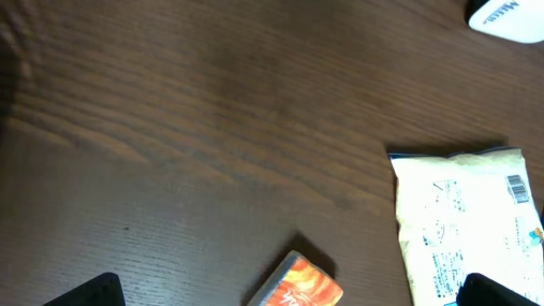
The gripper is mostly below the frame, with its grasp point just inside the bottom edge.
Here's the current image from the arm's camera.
I'm trying to aim at the white scanner — tell me the sideways and up/down shift. [m]
Answer: 0.208 to the right; 0.068 up
I'm trying to aim at the orange box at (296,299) — tell me the sideways and up/down shift. [m]
Answer: 0.007 to the right; 0.139 down
From the tips of the fingers, how far forward along the approach axis is the white scanner? [m] Just the number.
Answer: 0.262
